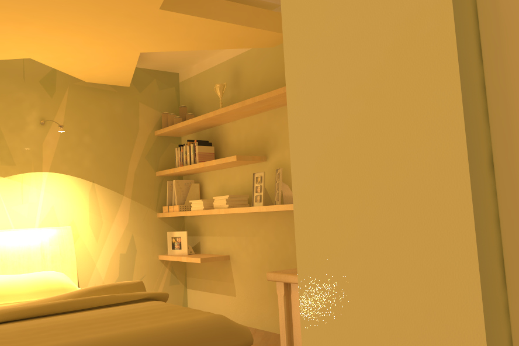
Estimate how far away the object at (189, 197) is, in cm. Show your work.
Opposite edges: (190, 184), (190, 210)
True size ~ 24.4 cm
Apparent size = 210 - 184 = 26 px
Focal length ~ 520 px
Depth = focal length * true size / apparent size = 520 * 24.4 / 26 = 488.0 cm
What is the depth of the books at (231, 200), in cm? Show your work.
Opposite edges: (214, 200), (249, 200)
True size ~ 28.8 cm
Apparent size = 249 - 214 = 35 px
Depth = focal length * true size / apparent size = 520 * 28.8 / 35 = 427.9 cm
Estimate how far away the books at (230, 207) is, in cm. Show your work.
Opposite edges: (214, 207), (248, 206)
True size ~ 28.2 cm
Apparent size = sqrt((248 - 214)**2 + (207 - 206)**2) = 34 px
Depth = focal length * true size / apparent size = 520 * 28.2 / 34 = 431.3 cm
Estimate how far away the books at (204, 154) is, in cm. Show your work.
Opposite edges: (195, 154), (214, 154)
True size ~ 16.6 cm
Apparent size = 214 - 195 = 19 px
Depth = focal length * true size / apparent size = 520 * 16.6 / 19 = 454.3 cm
